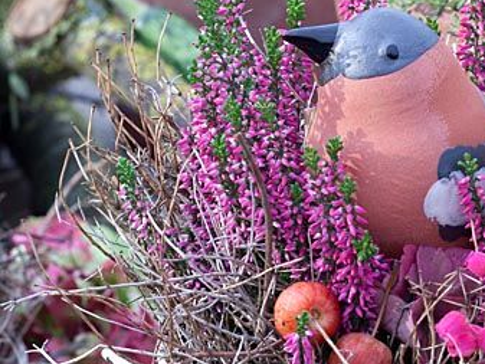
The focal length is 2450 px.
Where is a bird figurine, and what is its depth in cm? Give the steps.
Pixel: (402, 125)
Edge pixels: (347, 22), (462, 240)
Apparent span = √((462 - 347)² + (240 - 22)²) = 246 px
Real span ≈ 11.4 cm
Depth = focal length · real span / apparent span = 2450 · 11.4 / 246 = 113.5 cm
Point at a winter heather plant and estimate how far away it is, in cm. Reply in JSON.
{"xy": [314, 226], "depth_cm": 111.5}
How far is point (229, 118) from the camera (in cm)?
110.4
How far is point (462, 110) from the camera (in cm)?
113.9
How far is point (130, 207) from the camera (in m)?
1.156
